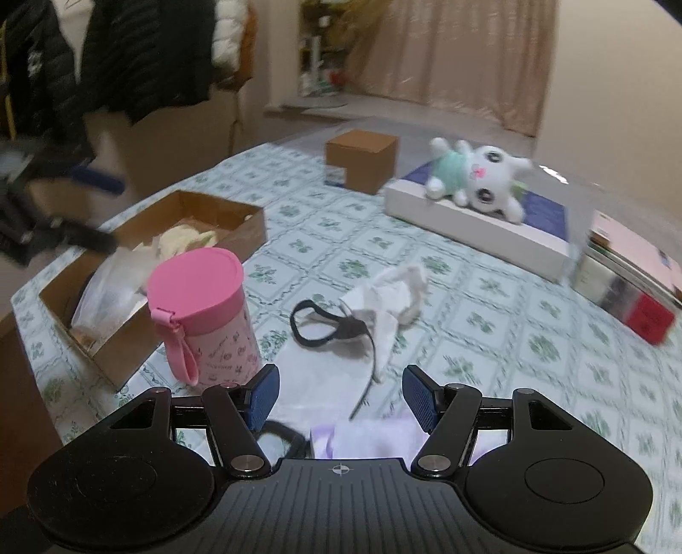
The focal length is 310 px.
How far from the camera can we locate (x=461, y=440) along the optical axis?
0.209 feet

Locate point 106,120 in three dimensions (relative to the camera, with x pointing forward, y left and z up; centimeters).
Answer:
(101.6, 108.8, 80.9)

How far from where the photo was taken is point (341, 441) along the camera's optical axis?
0.21 m

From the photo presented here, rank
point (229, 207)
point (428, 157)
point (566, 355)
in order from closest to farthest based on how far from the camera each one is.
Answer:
point (566, 355) < point (229, 207) < point (428, 157)

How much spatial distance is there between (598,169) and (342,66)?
1.84 m

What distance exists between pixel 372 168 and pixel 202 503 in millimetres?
663

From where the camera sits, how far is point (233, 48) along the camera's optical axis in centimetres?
87.8

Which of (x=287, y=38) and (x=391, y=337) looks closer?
(x=391, y=337)

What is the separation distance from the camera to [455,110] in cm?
173.3

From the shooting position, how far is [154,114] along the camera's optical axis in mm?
1202

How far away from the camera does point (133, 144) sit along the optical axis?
3.927 feet

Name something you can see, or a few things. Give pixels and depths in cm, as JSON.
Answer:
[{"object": "open cardboard box", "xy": [128, 350], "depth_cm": 30.2}, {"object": "crumpled white cloth", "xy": [390, 298], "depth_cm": 37.0}]

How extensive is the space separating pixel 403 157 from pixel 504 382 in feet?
2.37

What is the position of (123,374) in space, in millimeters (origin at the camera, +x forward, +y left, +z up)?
(301, 253, -93)

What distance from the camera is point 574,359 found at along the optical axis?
343 millimetres

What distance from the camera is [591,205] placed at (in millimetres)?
760

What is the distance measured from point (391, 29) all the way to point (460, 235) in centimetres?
200.0

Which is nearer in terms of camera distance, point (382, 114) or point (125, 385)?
point (125, 385)
